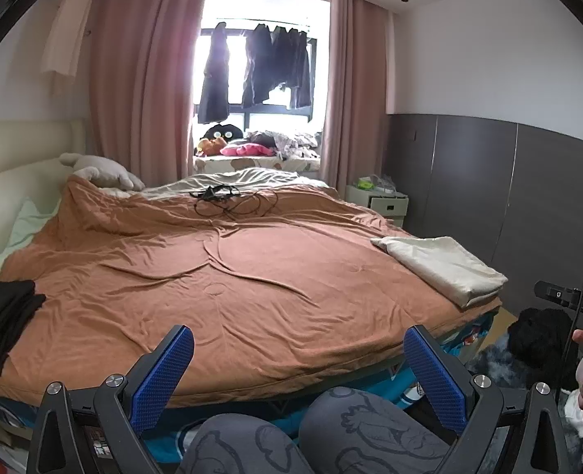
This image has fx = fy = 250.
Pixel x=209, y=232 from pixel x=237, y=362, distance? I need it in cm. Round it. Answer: 67 cm.
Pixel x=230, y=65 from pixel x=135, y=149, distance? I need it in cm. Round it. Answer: 139 cm.
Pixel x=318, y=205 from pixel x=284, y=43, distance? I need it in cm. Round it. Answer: 182 cm.
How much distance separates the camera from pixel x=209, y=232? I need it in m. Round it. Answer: 0.96 m.
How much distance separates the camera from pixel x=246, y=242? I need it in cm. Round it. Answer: 88 cm.
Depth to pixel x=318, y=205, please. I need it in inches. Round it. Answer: 49 in.
